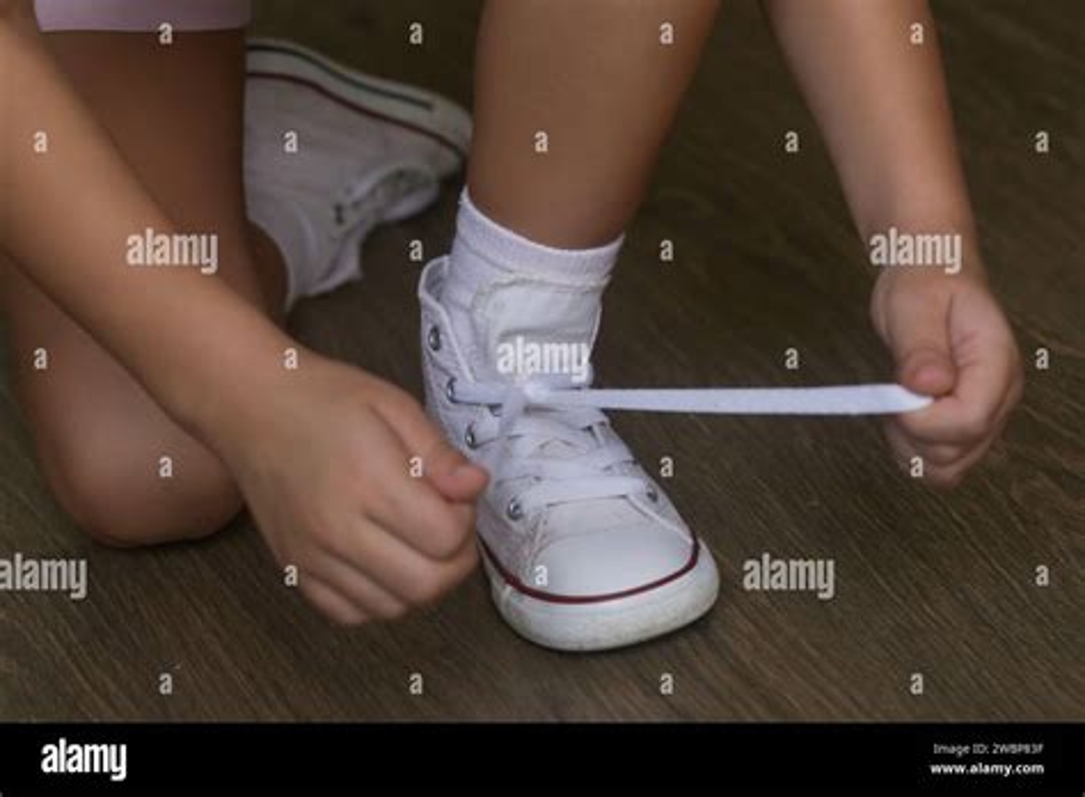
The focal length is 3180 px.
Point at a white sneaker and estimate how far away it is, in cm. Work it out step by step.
Position in the image: (557, 493)
Edges: (424, 273), (648, 635)
Size in pixels = sqrt((648 - 424)^2 + (635 - 273)^2) = 426 px
True size: about 15.1 cm
Distance = focal length * true size / size in pixels = 3180 * 15.1 / 426 = 112.7 cm
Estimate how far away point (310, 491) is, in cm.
98.1
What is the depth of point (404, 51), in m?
1.44
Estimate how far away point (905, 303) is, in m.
1.03
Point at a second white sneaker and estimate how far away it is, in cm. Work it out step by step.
Position in the image: (337, 159)
Edges: (317, 294), (351, 69)
Size in pixels = sqrt((351 - 317)^2 + (294 - 69)^2) = 228 px
True size: about 9.5 cm
Distance = focal length * true size / size in pixels = 3180 * 9.5 / 228 = 132.5 cm
